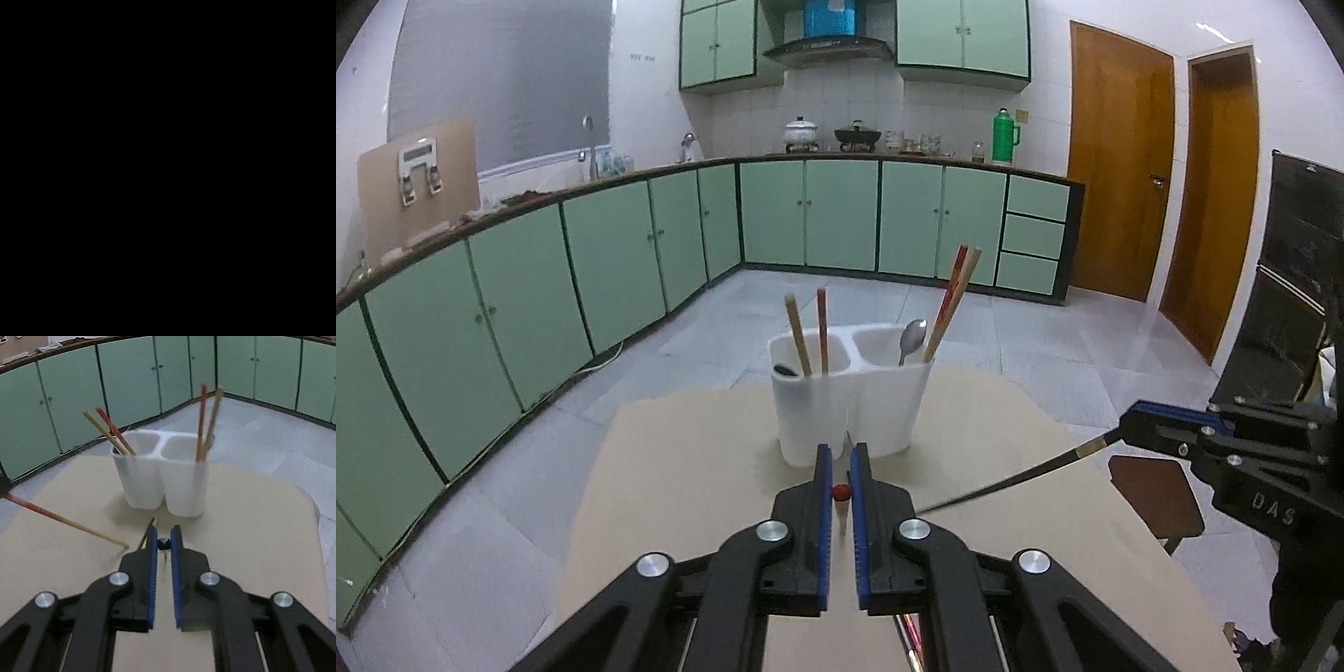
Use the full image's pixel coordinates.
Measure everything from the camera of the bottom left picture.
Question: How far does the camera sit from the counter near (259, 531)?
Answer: 36.4 cm

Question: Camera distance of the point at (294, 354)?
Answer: 152.0 cm

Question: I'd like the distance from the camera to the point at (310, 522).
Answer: 36.3 cm

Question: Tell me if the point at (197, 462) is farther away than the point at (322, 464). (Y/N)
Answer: N

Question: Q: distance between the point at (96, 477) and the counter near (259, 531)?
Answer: 35.3 cm

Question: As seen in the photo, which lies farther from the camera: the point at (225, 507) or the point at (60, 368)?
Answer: the point at (60, 368)

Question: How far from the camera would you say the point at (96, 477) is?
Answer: 50.7 cm

